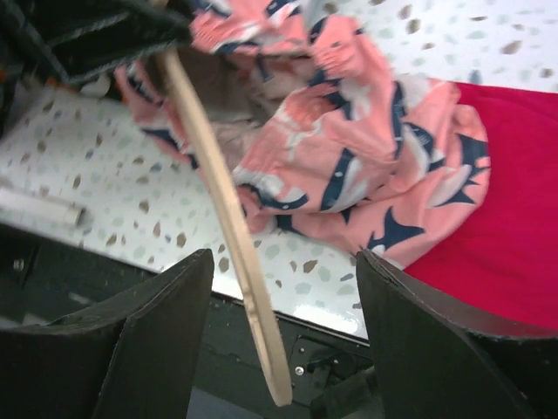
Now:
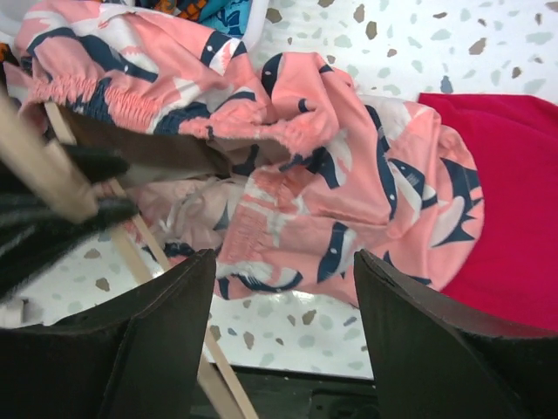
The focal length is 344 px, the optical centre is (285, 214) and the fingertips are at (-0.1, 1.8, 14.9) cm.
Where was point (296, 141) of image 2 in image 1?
[325, 61]
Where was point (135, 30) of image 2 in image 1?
out of view
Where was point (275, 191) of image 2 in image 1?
[300, 120]
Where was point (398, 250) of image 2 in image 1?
[401, 205]
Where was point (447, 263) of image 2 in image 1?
[445, 219]
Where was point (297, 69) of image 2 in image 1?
[336, 27]
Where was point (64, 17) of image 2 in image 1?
out of view
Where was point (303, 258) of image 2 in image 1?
[313, 183]
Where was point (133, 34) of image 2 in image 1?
out of view
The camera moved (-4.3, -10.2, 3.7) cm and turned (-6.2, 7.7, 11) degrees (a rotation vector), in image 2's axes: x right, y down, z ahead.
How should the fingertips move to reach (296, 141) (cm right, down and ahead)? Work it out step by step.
Same point in image 1: (325, 61)
Lens distortion: small
Without the rotation = (325, 61) rotated by (6.2, -7.7, -11) degrees = (245, 14)
Disparity in y = 14 - 141 = -127 px
Pixels from centre = 14 - 214 = -200 px
Depth = (focal length · move down - pixels from centre · move ahead) / disparity = (344 · (-10.2) - (-200) · 3.7) / (-127) = (-3508.8 - (-740)) / (-127) = -2768.8 / (-127) = 21.8 cm
Right of the camera = (x - centre x) · depth / focal length = (296 - 285) · 21.8 / 344 = 0.7 cm
Down from the camera = (y - centre y) · depth / focal length = (141 - 214) · 21.8 / 344 = -4.6 cm
Offset = (right, down, depth) - fingertips = (0.7, -4.6, 21.8) - (-0.1, 1.8, 14.9) = (0.8, -6.4, 6.9) cm
Between the fingers? no
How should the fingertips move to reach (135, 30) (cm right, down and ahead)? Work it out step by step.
Same point in image 1: out of view, so can't triangulate
Depth ≈ 24.7 cm
Right of the camera ≈ -11.0 cm
Down from the camera ≈ -13.4 cm
Offset = (right, down, depth) - fingertips = (-11.0, -13.4, 24.7) - (-0.1, 1.8, 14.9) = (-10.9, -15.2, 9.8) cm
Between the fingers? no
